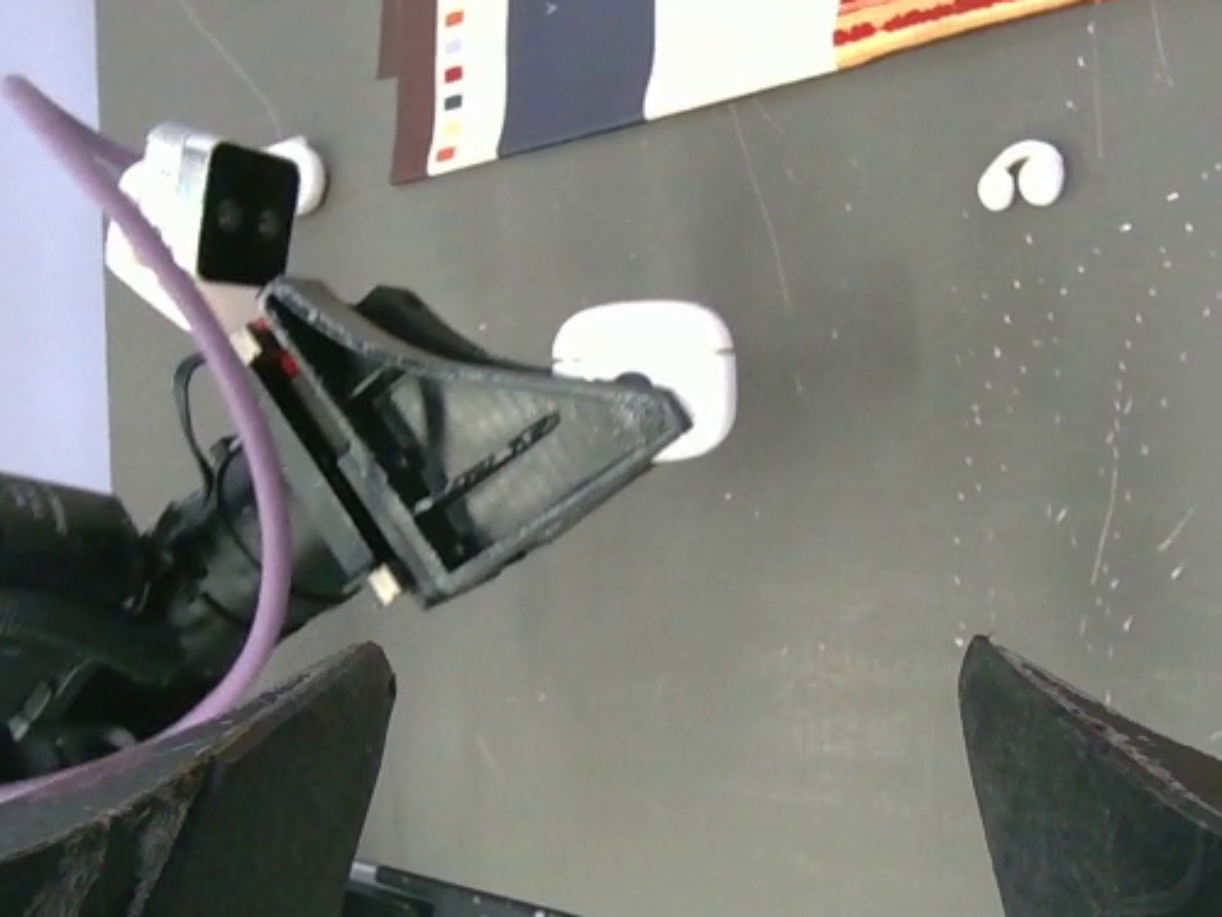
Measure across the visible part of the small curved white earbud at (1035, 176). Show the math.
True span ≈ 2.7 cm
Edge pixels: (983, 176), (1064, 176)
Span in pixels = 1064 − 983 = 81 px
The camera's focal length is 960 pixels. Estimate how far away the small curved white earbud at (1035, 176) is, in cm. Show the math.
Distance from the camera = focal length × true span ÷ span in pixels = 960 × 2.7 ÷ 81 = 32.0 cm
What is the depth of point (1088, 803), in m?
0.103
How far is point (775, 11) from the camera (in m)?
0.376
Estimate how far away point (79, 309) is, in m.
0.728
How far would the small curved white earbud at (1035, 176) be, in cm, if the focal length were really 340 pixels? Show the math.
Distance from the camera = focal length × true span ÷ span in pixels = 340 × 2.7 ÷ 81 = 11.3 cm
